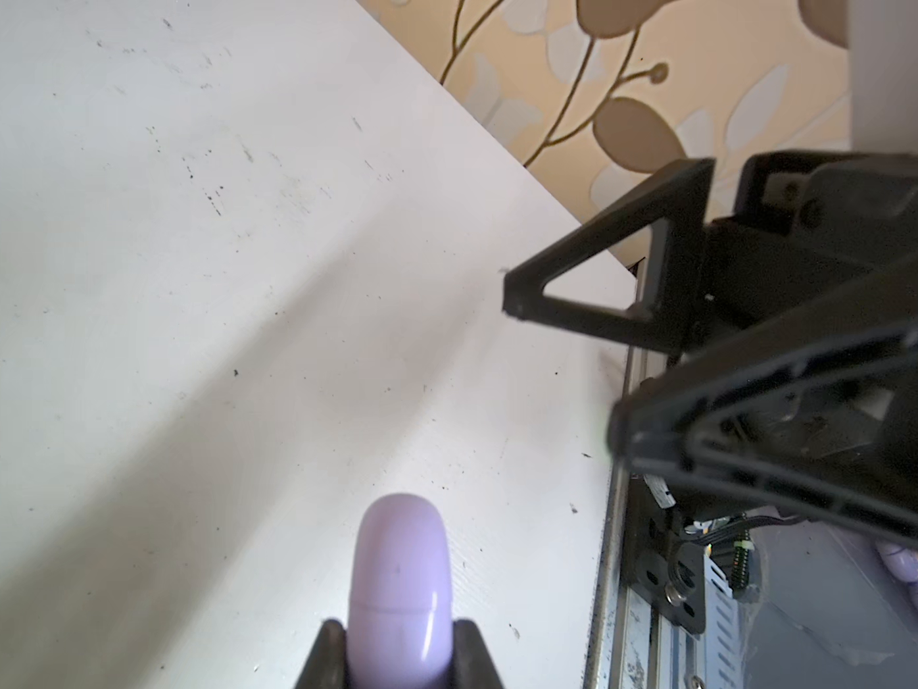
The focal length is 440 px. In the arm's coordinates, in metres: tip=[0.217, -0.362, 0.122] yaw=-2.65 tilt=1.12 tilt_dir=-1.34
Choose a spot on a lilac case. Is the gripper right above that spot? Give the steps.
Lilac case: pixel (398, 581)
Going straight down, the gripper lands at: (397, 648)
Gap right in the image: about -0.010 m
Gap up in the image: about 0.007 m
Image right, in the arm's axes = (cos(yaw), sin(yaw)) = (cos(-2.65), sin(-2.65)) = (-0.882, -0.472)
Image up, in the arm's axes = (-sin(yaw), cos(yaw)) = (0.472, -0.882)
Move = gap right * image right + gap up * image up = -0.010 * (-0.882, -0.472) + 0.007 * (0.472, -0.882) = (0.012, -0.001) m
Target = tip + move = (0.217, -0.362) + (0.012, -0.001) = (0.229, -0.363) m
Length of the move = sqrt(0.012^2 + (-0.001)^2) = 0.012 m
Lined up (within 0.02 m)? 0.012 < 0.02, so yes
